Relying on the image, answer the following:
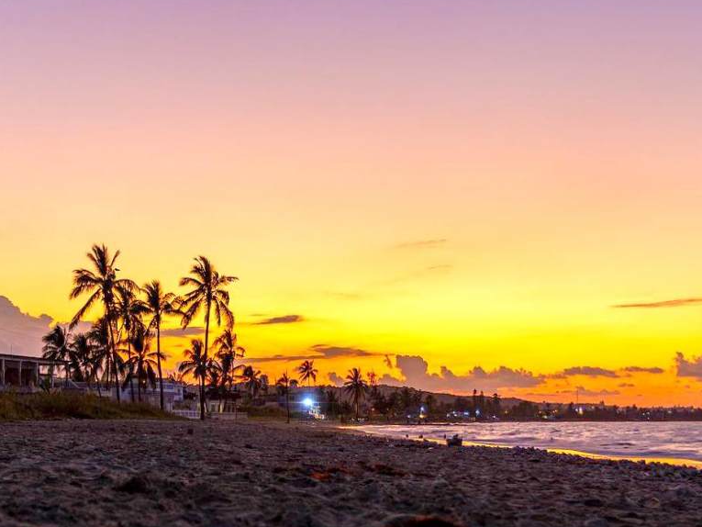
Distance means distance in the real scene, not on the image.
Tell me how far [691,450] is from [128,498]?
26365 millimetres

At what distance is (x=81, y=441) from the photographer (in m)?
11.9

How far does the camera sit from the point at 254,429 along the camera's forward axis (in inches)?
1210

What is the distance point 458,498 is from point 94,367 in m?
72.4

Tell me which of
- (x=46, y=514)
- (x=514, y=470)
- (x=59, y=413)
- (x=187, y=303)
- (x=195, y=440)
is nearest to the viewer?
(x=46, y=514)

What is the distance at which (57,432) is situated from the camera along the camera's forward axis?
1541cm

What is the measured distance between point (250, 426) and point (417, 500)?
3157 centimetres

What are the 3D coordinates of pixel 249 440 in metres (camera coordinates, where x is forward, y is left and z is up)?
(16.91, 2.51, -4.33)

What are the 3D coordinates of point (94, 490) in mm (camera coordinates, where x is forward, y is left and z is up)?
(5660, 2131, -1891)

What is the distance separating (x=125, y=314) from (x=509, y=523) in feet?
184

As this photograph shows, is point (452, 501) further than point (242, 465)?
No

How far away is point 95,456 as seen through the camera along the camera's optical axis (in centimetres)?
864

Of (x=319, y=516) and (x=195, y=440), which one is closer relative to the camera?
(x=319, y=516)

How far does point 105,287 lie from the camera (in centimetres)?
5348

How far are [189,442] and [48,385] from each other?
4781 centimetres

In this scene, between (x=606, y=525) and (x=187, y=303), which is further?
(x=187, y=303)

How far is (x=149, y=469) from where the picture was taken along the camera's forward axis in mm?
7351

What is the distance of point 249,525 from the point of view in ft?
14.9

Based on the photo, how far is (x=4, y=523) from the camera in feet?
13.8

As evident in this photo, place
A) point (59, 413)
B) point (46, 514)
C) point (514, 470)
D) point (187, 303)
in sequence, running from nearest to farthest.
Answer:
point (46, 514)
point (514, 470)
point (59, 413)
point (187, 303)

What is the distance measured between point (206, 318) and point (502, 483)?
43.8 meters

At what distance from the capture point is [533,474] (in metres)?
10.8

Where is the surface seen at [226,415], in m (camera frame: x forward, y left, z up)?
(65.56, 11.90, -14.46)
